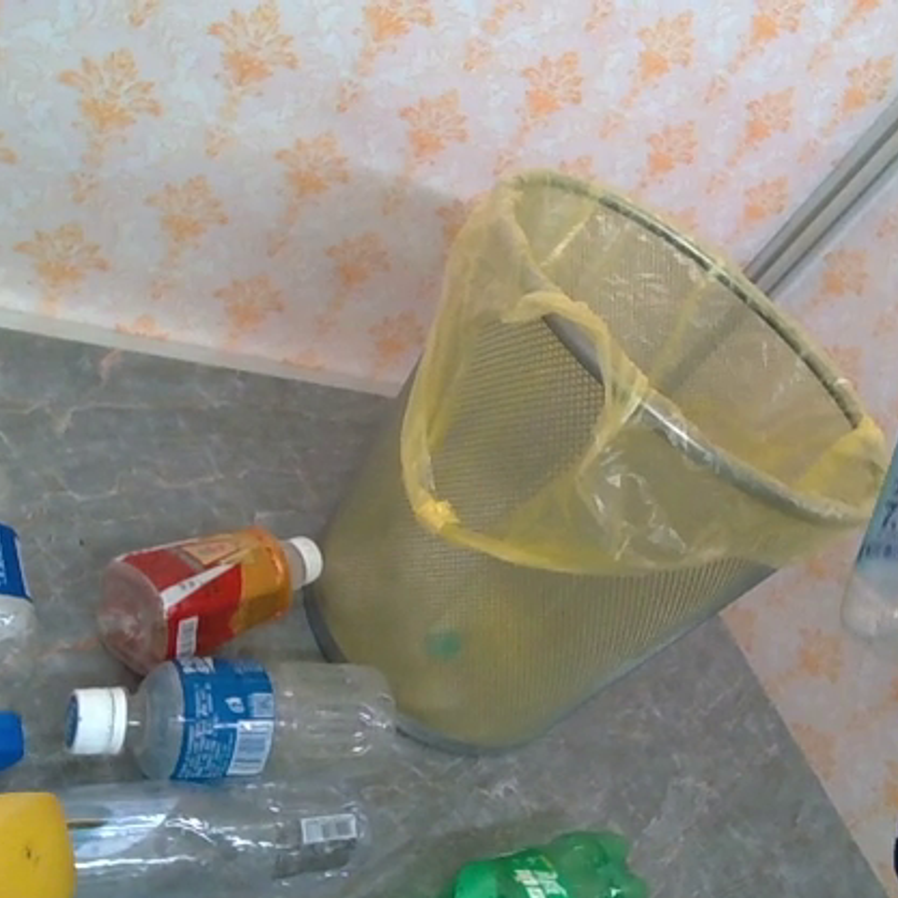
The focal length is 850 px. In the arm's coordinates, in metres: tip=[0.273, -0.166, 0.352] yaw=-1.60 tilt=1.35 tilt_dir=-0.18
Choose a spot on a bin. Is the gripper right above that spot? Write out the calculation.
Bin: pixel (522, 582)
Going straight down, the gripper lands: below the image
Gap right in the image ≈ 0.139 m
Gap up in the image ≈ 0.255 m
Image right, in the arm's axes = (cos(yaw), sin(yaw)) = (cos(-1.60), sin(-1.60)) = (-0.029, -1.000)
Image up, in the arm's axes = (-sin(yaw), cos(yaw)) = (1.000, -0.029)
Move = gap right * image right + gap up * image up = 0.139 * (-0.029, -1.000) + 0.255 * (1.000, -0.029) = (0.251, -0.146) m
Goal = tip + move = (0.273, -0.166) + (0.251, -0.146) = (0.524, -0.312) m
Length of the move = sqrt(0.251^2 + (-0.146)^2) = 0.290 m
Lined up (within 0.02 m)? 0.290 >= 0.02, so no
